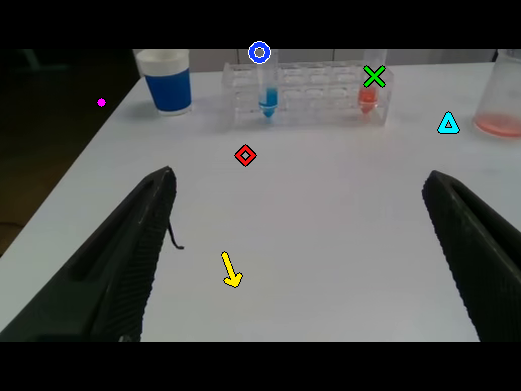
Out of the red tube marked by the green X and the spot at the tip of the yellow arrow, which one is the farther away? The farther one is the red tube marked by the green X.
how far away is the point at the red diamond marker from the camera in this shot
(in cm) 43.4 centimeters.
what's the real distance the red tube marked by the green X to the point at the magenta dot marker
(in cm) Straight line: 233.3 centimeters.
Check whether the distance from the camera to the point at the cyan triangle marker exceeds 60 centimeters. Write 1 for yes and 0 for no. 0
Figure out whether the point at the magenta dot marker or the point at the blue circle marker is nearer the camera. Closer: the point at the blue circle marker
